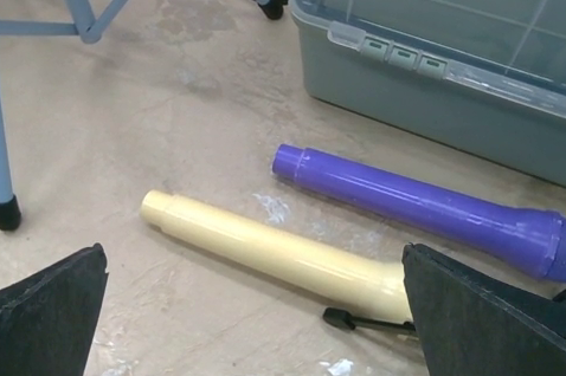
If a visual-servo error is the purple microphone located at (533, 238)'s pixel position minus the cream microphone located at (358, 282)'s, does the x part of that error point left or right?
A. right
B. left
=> A. right
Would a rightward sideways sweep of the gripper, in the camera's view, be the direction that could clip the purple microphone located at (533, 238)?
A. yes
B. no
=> A. yes
